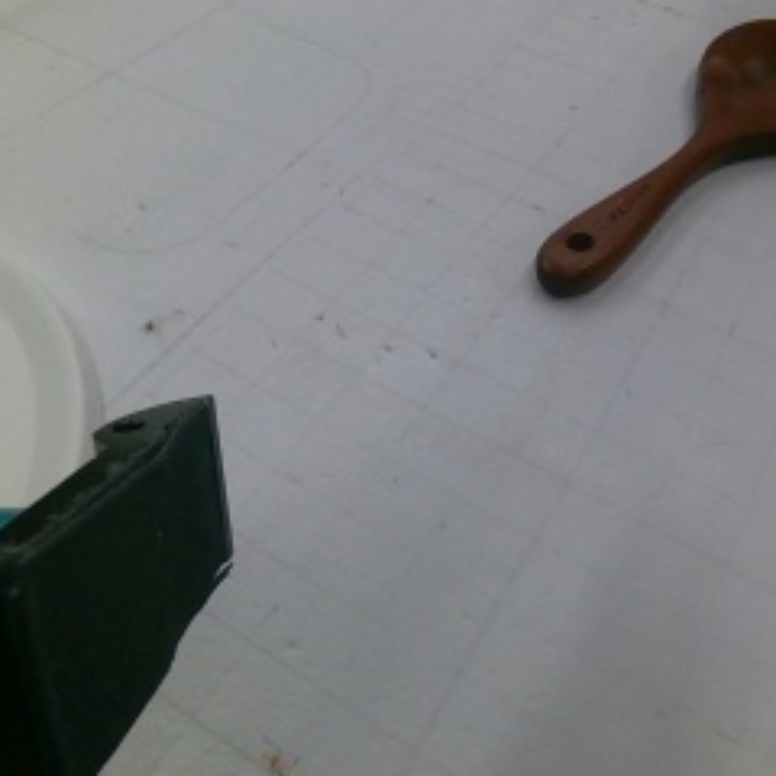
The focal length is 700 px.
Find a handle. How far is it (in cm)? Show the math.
Location: (583, 250)
Edges: (609, 197), (646, 234)
Apparent span = √((646 − 609)² + (234 − 197)²) = 52 px
Real span ≈ 1.9 cm
Distance = focal length × real span / apparent span = 700 × 1.9 / 52 = 25.6 cm
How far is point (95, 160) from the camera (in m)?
0.263
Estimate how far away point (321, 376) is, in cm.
21.4
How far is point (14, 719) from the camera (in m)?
0.055
